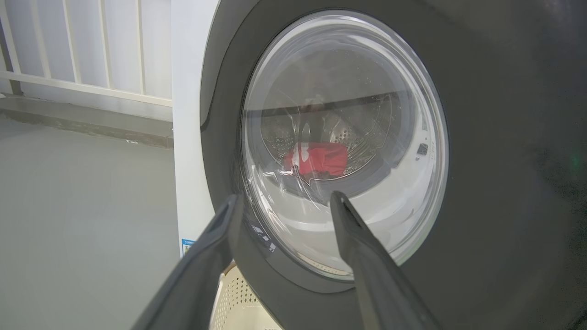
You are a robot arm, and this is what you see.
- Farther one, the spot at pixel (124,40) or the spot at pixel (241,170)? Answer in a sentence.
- Between the spot at pixel (124,40) and the spot at pixel (241,170), the greater distance from the camera belongs to the spot at pixel (124,40).
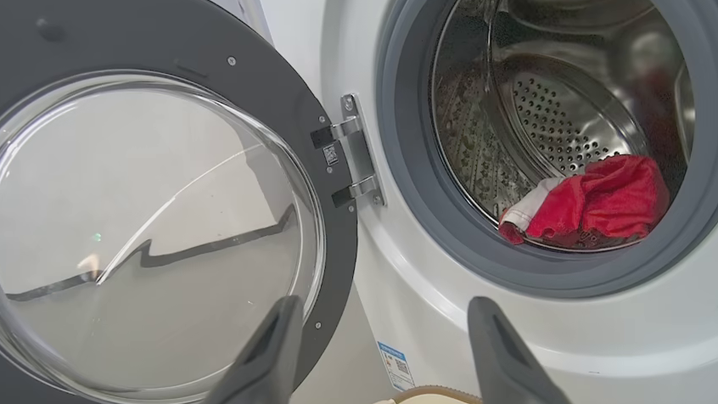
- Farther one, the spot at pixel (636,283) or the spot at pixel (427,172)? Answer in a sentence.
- Between the spot at pixel (636,283) and the spot at pixel (427,172), the greater distance from the camera belongs to the spot at pixel (427,172).
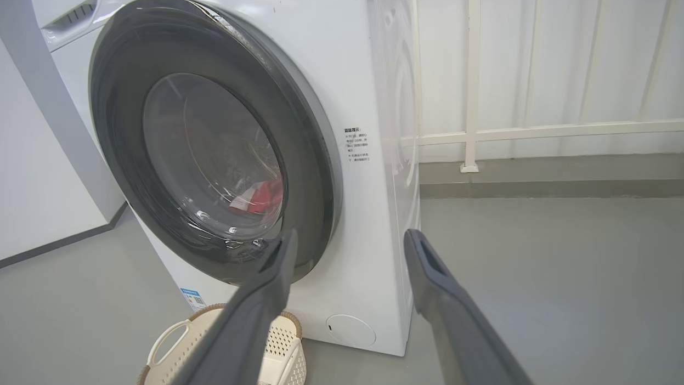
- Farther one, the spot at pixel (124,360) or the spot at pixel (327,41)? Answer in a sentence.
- Between the spot at pixel (124,360) and the spot at pixel (327,41), the greater distance from the camera belongs to the spot at pixel (124,360).
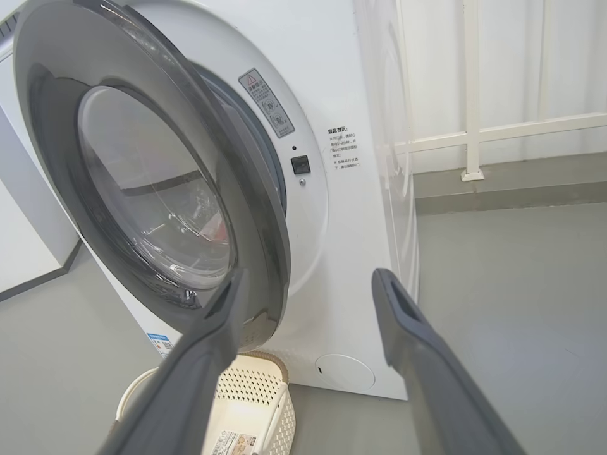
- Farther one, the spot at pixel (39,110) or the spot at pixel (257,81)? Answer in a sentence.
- Between the spot at pixel (39,110) and the spot at pixel (257,81), the greater distance from the camera belongs to the spot at pixel (39,110).
